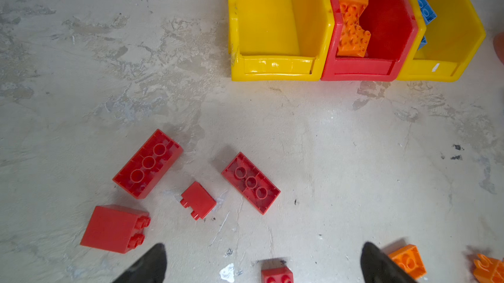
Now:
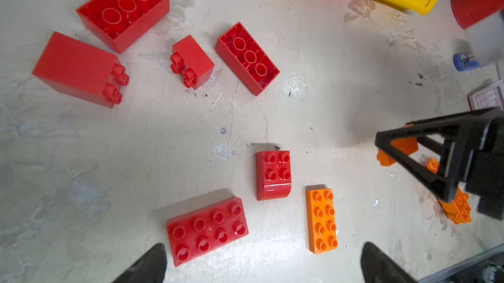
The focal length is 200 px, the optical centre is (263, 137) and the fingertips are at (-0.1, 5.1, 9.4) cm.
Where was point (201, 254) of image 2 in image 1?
out of view
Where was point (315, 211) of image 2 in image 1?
out of view
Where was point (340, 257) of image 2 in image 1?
out of view
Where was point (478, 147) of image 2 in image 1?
out of view
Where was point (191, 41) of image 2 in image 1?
[197, 186]
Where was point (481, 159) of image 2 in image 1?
out of view
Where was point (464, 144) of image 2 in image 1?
out of view
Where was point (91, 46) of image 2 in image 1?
[120, 211]
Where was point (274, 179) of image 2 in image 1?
out of view
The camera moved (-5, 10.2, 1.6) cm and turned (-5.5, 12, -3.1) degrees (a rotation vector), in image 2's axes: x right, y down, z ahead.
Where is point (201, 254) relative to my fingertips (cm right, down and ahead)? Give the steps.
In image 1: out of view, so can't triangulate
Depth ≈ 16.3 cm
Right of the camera ≈ -5.0 cm
Down from the camera ≈ 9.0 cm
Offset = (right, down, depth) − fingertips = (-5.0, 9.0, 16.3) − (-0.1, 5.1, 9.4) = (-4.9, 3.9, 6.9) cm
If I closed now, would that point be between the fingertips? no
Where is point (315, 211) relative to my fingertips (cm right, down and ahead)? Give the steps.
In image 1: out of view, so can't triangulate
Depth ≈ 22.4 cm
Right of the camera ≈ 5.8 cm
Down from the camera ≈ 7.8 cm
Offset = (right, down, depth) − fingertips = (5.8, 7.8, 22.4) − (-0.1, 5.1, 9.4) = (5.9, 2.7, 13.0) cm
If I closed now, would that point be between the fingertips? no
